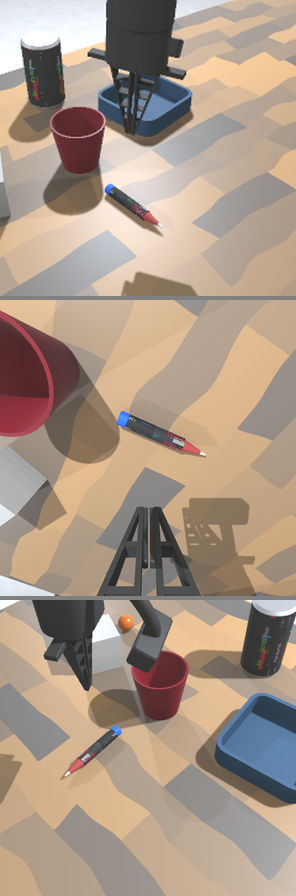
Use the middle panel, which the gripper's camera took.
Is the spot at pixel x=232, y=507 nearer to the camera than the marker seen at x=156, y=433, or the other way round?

marker seen at x=156, y=433

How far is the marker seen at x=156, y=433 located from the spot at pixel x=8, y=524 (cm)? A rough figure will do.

28

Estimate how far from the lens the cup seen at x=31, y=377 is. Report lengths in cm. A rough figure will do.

19

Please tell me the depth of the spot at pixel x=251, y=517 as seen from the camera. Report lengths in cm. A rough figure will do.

26

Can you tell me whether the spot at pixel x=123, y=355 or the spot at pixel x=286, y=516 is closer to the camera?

spot at pixel x=123, y=355

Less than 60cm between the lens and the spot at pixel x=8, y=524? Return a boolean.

true

